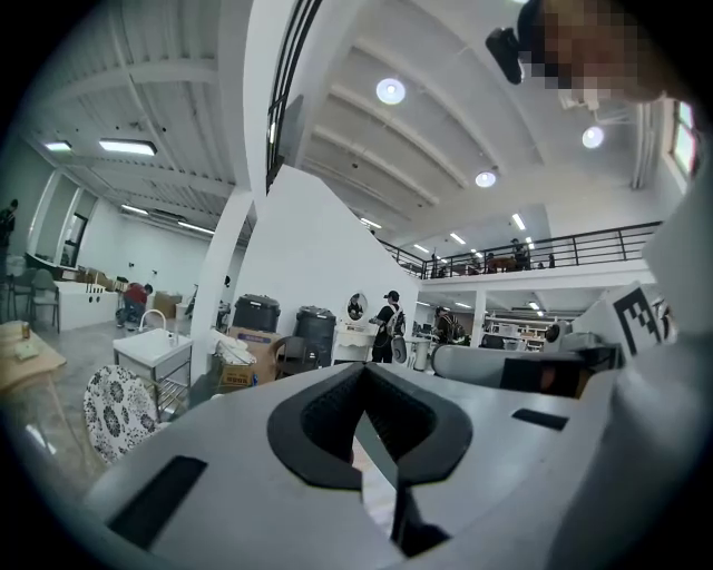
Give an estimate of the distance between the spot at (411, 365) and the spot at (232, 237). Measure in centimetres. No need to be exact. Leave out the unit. 407
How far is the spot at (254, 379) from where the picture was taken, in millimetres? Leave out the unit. 1588
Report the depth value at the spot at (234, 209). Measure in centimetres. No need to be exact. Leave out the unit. 161
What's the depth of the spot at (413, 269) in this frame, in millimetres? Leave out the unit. 6489
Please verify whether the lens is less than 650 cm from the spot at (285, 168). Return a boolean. true
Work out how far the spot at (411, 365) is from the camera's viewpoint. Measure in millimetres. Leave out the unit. 3545
